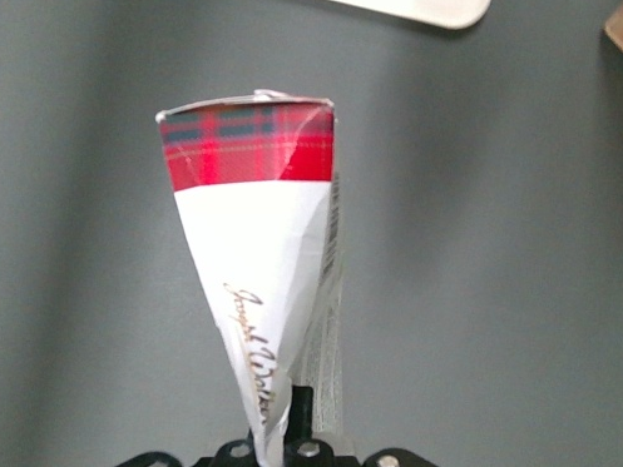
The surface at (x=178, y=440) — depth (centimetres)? 57.9 cm.
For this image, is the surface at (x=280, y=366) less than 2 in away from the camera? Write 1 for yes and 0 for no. 0
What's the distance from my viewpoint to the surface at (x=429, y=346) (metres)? 0.552 m.
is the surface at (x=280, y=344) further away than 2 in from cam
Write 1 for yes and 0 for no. 1
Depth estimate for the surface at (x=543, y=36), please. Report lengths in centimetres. 48.8 cm.
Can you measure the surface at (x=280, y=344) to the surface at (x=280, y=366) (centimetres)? 0.5 cm.
